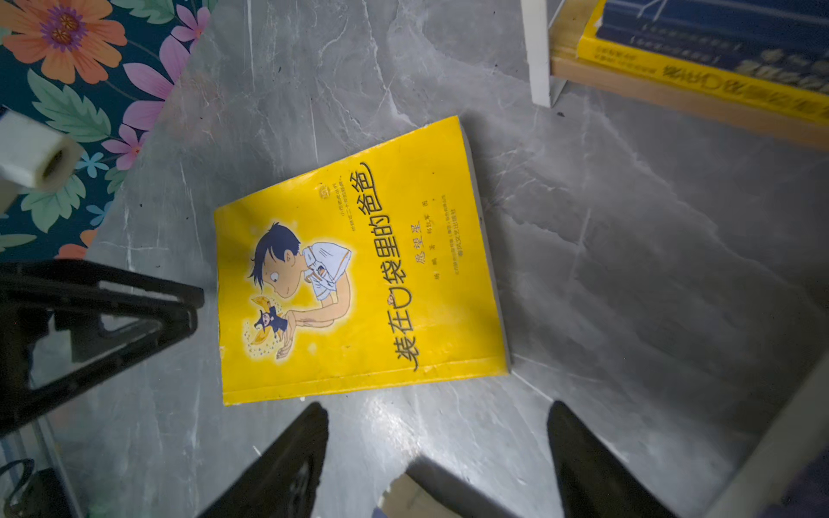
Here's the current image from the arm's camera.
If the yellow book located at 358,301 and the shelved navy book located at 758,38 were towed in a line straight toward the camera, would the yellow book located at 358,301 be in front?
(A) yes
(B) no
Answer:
B
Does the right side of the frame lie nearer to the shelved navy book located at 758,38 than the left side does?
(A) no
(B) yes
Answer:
B
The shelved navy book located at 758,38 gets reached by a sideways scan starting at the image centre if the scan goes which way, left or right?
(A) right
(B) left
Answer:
A
